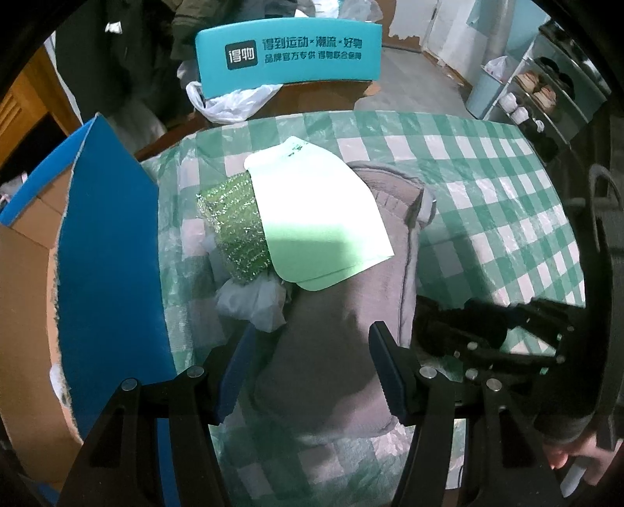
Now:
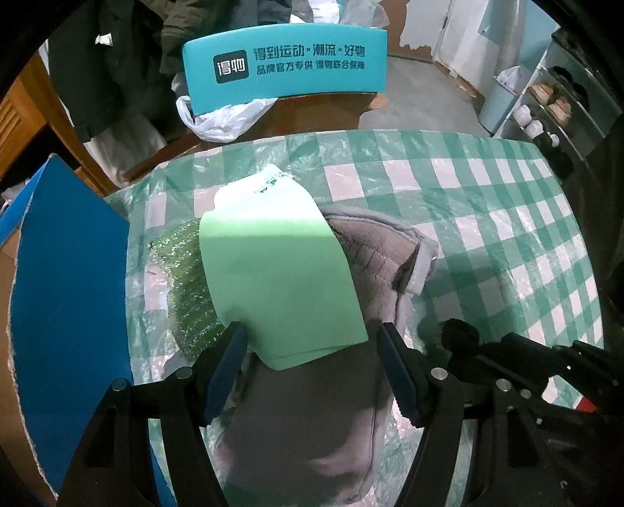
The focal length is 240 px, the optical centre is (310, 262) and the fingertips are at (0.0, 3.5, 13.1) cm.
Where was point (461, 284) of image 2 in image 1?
[456, 235]
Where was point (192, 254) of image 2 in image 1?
[240, 201]
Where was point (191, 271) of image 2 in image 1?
[239, 215]
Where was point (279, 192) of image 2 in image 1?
[309, 154]
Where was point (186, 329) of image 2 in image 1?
[239, 258]
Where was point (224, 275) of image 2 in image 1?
[276, 211]
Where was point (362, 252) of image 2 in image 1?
[380, 195]
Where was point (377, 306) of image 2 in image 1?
[393, 237]
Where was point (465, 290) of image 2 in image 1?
[459, 240]
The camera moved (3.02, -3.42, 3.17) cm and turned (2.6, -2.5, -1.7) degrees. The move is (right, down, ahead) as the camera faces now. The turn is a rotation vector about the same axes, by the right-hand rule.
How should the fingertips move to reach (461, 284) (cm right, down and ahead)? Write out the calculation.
Match in image 1: (456, 235)
Lens distortion: too large to triangulate
Estimated depth: about 18.9 cm
Right of the camera: about 14.0 cm
Down from the camera: about 2.0 cm
From the fingertips = (right, down, depth) - fingertips = (14.0, 2.0, 18.9) - (0.0, 3.5, 13.1) = (14.0, -1.5, 5.8) cm
Between the fingers? no
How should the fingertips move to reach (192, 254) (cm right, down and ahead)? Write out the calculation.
Match in image 1: (240, 201)
Lens distortion: too large to triangulate
Estimated depth: about 12.7 cm
Right of the camera: about -6.9 cm
Down from the camera: about -0.5 cm
From the fingertips = (right, down, depth) - fingertips = (-6.9, -0.5, 12.7) - (0.0, 3.5, 13.1) = (-6.9, -4.0, -0.4) cm
Between the fingers? no
